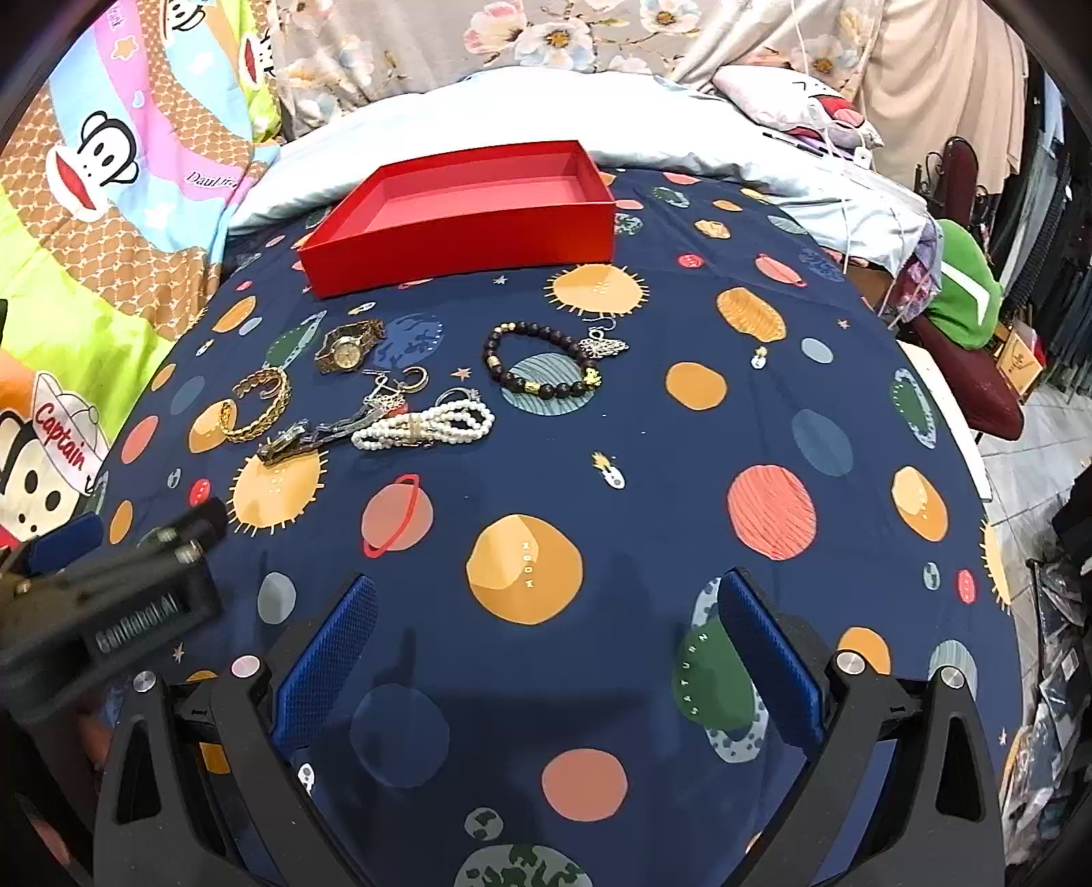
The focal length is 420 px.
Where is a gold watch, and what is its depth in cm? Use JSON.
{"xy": [347, 343], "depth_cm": 23.4}
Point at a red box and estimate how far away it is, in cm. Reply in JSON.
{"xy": [483, 195], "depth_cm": 39.6}
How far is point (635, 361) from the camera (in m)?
0.232
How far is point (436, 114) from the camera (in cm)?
65.9
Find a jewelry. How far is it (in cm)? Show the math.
Position in the image: (464, 420)
Edges: (369, 425), (491, 412)
Size in the image = sqrt((491 - 369)**2 + (425 - 412)**2) = 123 px
Physical size ~ 6.2 cm
Depth = focal length * physical size / size in the image = 420 * 6.2 / 123 = 21.2 cm
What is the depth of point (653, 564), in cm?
16.6
